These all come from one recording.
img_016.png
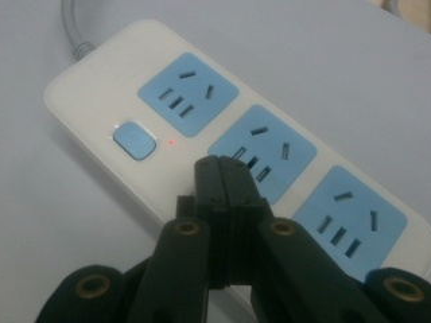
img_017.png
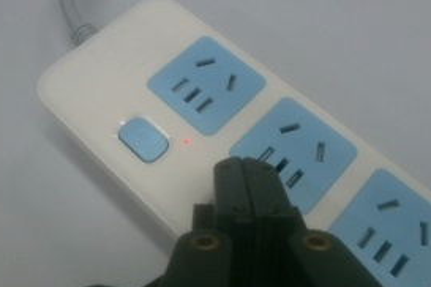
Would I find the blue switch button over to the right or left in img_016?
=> left
